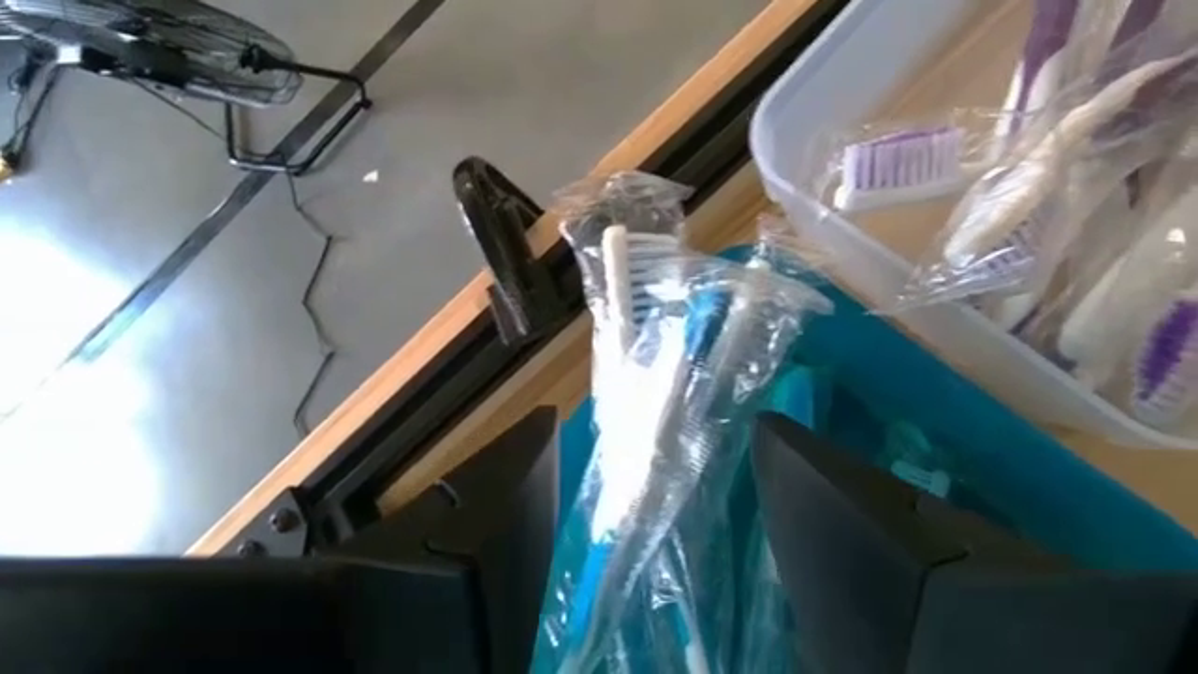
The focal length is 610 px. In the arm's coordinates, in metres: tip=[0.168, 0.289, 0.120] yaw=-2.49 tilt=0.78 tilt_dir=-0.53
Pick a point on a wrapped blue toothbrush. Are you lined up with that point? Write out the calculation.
Wrapped blue toothbrush: pixel (646, 403)
Spot straight below the gripper: (693, 469)
Error right in the image ~ -0.007 m
Error up in the image ~ 0.014 m
Image right, in the arm's axes = (cos(yaw), sin(yaw)) = (cos(-2.49), sin(-2.49)) = (-0.795, -0.606)
Image up, in the arm's axes = (-sin(yaw), cos(yaw)) = (0.606, -0.795)
Move = error right * image right + error up * image up = -0.007 * (-0.795, -0.606) + 0.014 * (0.606, -0.795) = (0.014, -0.007) m
Target = tip + move = (0.168, 0.289) + (0.014, -0.007) = (0.182, 0.282) m
Length of the move = sqrt(0.014**2 + (-0.007)**2) = 0.016 m
Lined up (within 0.02 m)? 0.016 < 0.02, so yes
